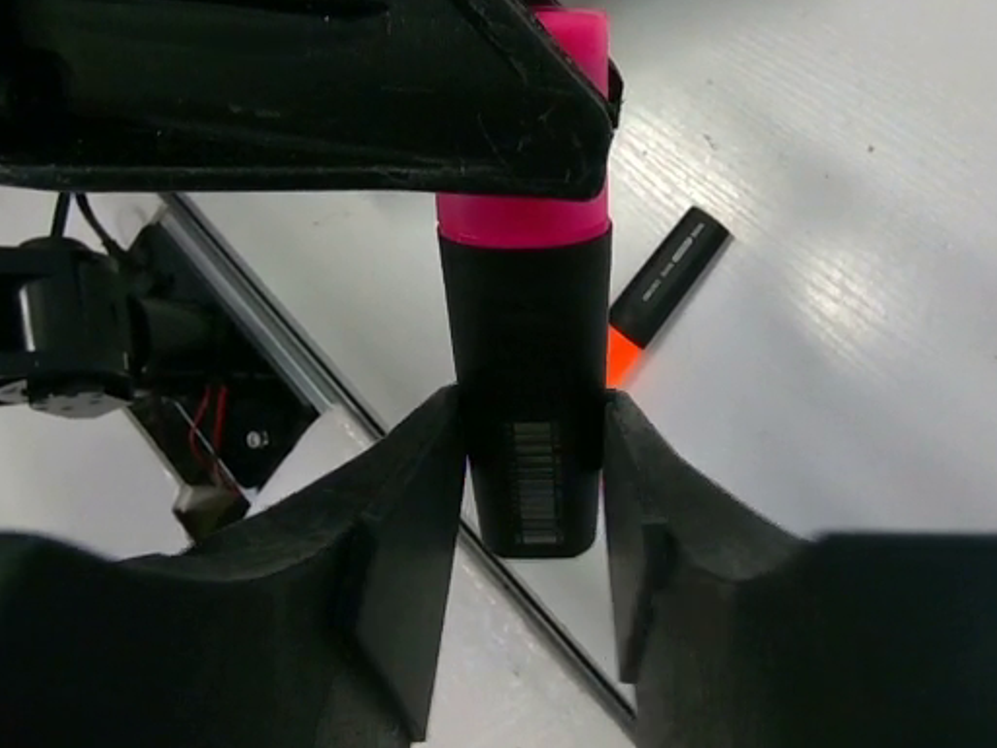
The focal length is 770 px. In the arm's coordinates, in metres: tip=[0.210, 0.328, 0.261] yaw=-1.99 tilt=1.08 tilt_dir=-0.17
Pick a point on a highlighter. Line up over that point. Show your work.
Highlighter: pixel (525, 261)
Where the gripper would land: (531, 407)
Error right in the picture: about 0.015 m
Error up in the picture: about 0.021 m
Picture right, in the arm's axes = (cos(yaw), sin(yaw)) = (cos(-1.99), sin(-1.99)) = (-0.407, -0.913)
Picture up, in the arm's axes = (-sin(yaw), cos(yaw)) = (0.913, -0.407)
Move = error right * picture right + error up * picture up = 0.015 * (-0.407, -0.913) + 0.021 * (0.913, -0.407) = (0.013, -0.022) m
Target = tip + move = (0.210, 0.328) + (0.013, -0.022) = (0.223, 0.306) m
Length of the move = sqrt(0.013^2 + (-0.022)^2) = 0.026 m
Lined up before moving (within 0.02 m)? 0.026 >= 0.02, so no
